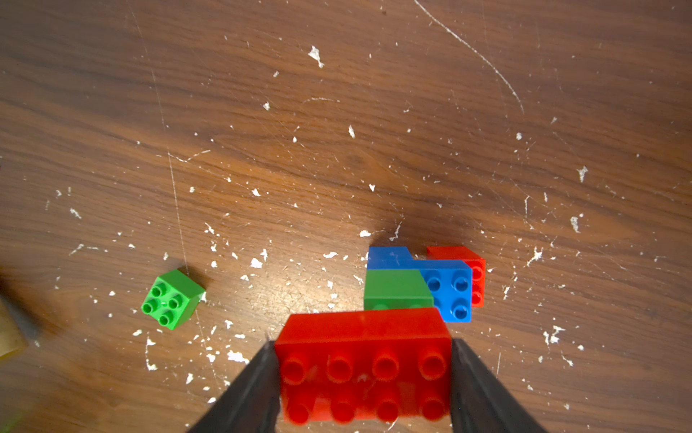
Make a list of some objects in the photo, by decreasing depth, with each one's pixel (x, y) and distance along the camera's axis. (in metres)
- green toy brick: [173, 297]; 0.195 m
- blue toy brick: [449, 282]; 0.143 m
- green toy brick: [393, 289]; 0.119 m

